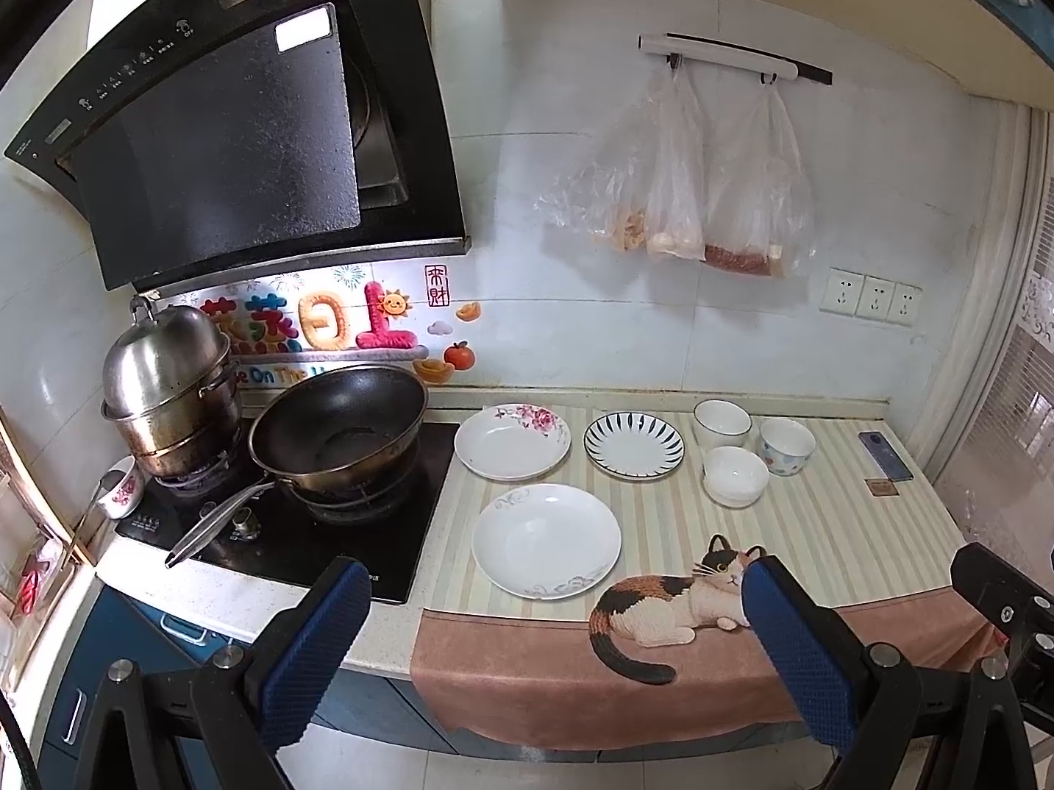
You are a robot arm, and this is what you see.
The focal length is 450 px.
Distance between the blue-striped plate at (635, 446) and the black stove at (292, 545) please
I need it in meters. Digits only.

0.624

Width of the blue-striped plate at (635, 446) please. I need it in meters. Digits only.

0.181

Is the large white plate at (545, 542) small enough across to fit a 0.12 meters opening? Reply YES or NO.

NO.

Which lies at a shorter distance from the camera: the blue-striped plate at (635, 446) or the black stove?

black stove

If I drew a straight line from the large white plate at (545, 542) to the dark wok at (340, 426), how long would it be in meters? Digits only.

0.421

